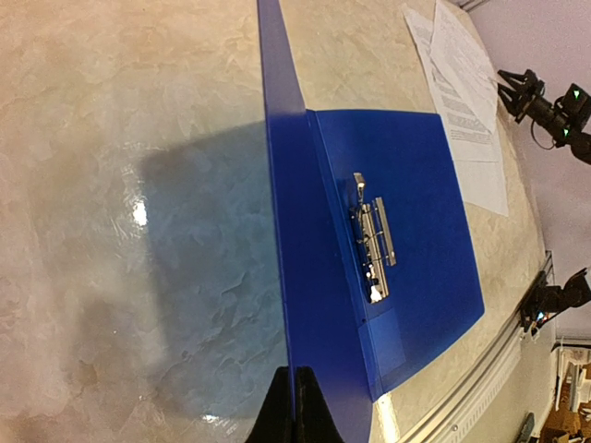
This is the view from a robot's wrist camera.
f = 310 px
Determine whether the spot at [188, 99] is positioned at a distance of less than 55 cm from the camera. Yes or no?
Yes.
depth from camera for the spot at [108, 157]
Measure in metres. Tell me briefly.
The spot at [108, 157] is at a depth of 0.206 m.
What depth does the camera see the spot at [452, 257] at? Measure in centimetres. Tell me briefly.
The spot at [452, 257] lies at roughly 39.2 cm from the camera.
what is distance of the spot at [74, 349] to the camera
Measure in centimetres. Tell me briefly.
The z-distance from the camera to the spot at [74, 349] is 17.3 cm.
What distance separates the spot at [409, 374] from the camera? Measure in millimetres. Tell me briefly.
The z-distance from the camera to the spot at [409, 374] is 324 mm.
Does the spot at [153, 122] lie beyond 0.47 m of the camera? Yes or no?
No.
